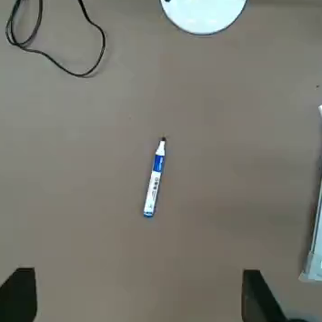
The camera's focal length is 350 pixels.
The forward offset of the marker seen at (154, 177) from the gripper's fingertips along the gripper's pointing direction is 430 mm.
